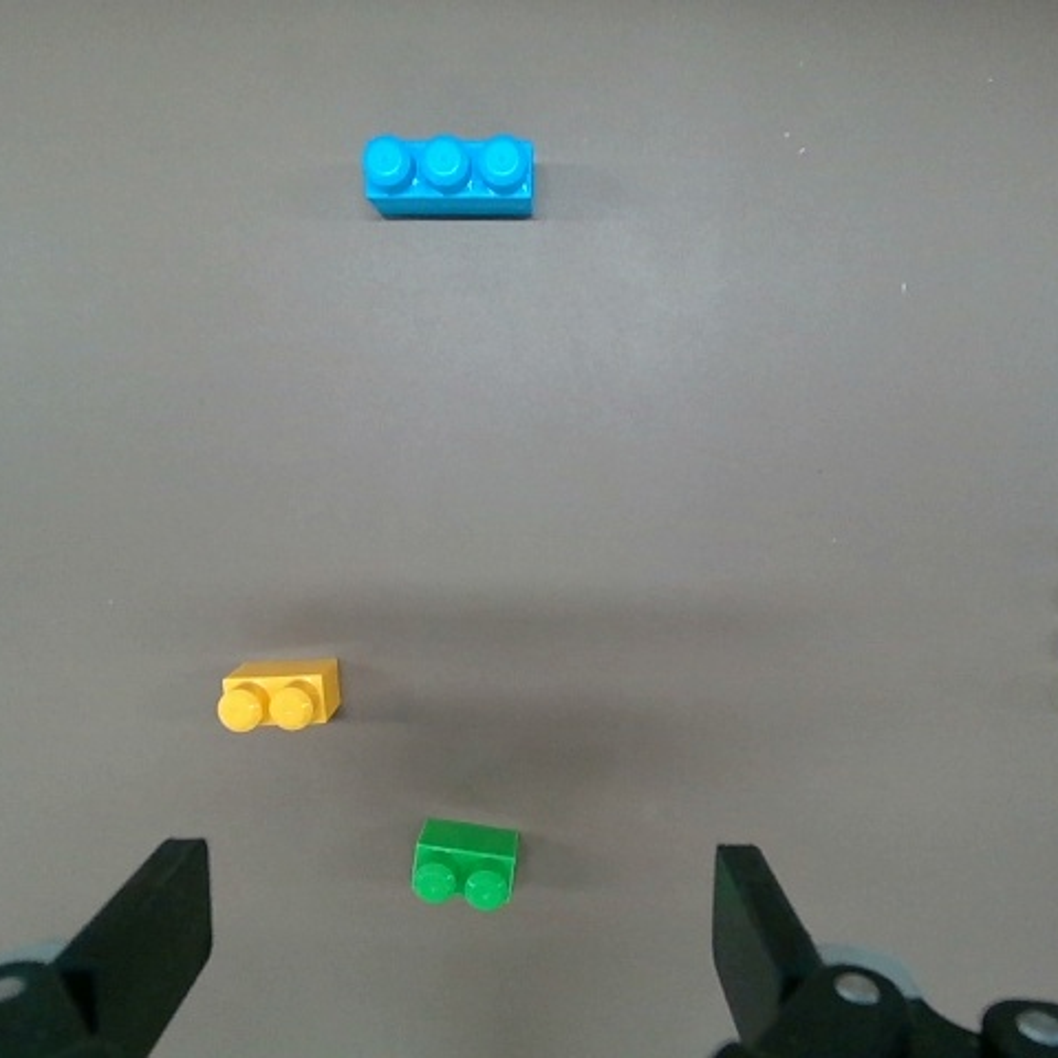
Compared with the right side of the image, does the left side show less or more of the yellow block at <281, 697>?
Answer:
more
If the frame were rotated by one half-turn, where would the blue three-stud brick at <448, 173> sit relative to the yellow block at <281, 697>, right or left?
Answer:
left
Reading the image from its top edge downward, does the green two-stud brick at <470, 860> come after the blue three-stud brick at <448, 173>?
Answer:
yes
